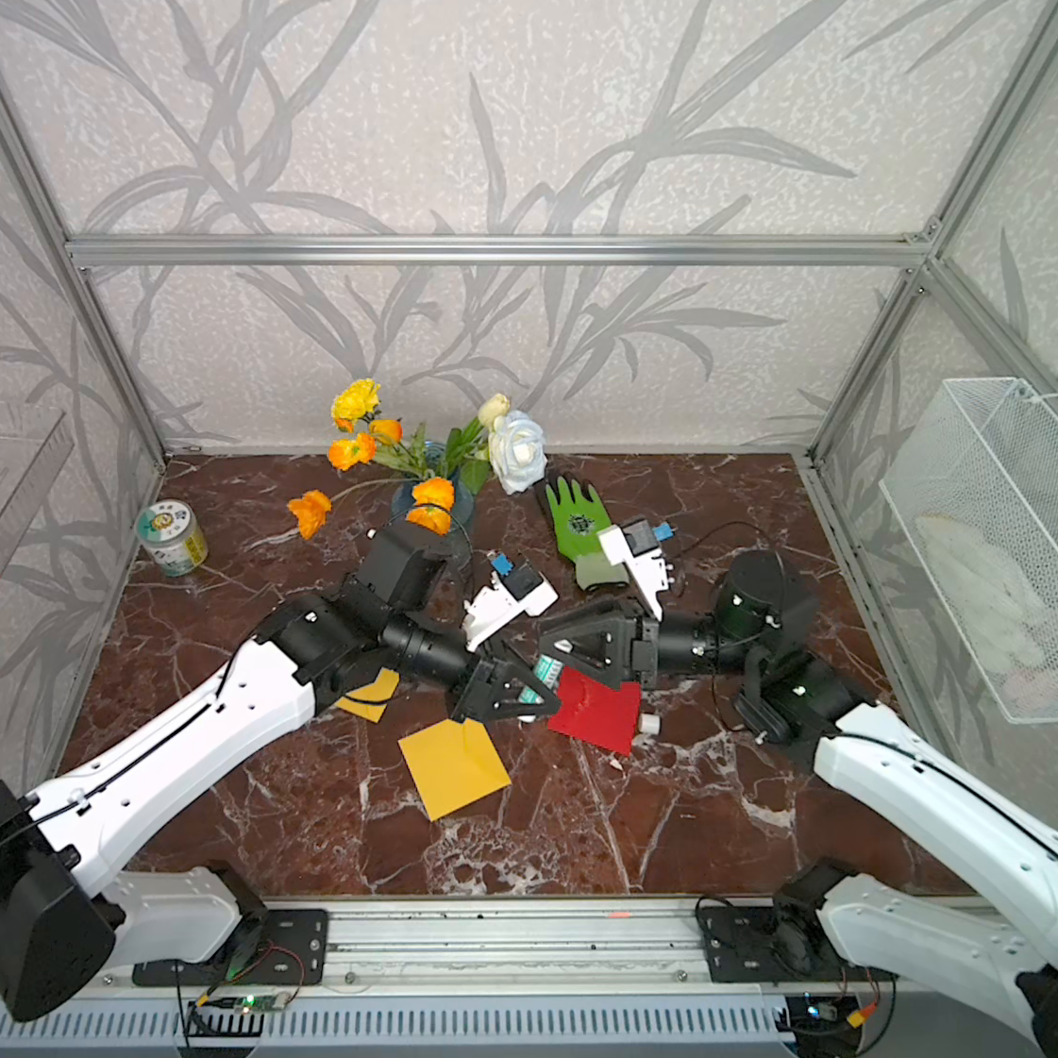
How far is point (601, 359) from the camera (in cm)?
113.6
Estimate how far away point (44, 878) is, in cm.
38.8
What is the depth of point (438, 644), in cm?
60.5
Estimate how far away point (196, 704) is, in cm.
47.7
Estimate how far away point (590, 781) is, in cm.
87.0
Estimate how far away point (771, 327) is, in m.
1.09
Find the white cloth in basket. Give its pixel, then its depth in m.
(997, 606), 0.776 m
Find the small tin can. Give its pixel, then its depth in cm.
(169, 529), 101.6 cm
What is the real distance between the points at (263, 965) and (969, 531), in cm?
94.4
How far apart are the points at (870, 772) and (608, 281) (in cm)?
74.9
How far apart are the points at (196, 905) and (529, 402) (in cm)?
87.7
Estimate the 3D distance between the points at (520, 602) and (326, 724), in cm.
43.8
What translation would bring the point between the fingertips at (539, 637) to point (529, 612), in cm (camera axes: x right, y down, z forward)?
-1.3, -2.9, -3.7
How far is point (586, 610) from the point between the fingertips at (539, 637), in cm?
5.6
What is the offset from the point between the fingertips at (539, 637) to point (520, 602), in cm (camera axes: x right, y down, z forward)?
-2.1, -3.8, -4.3
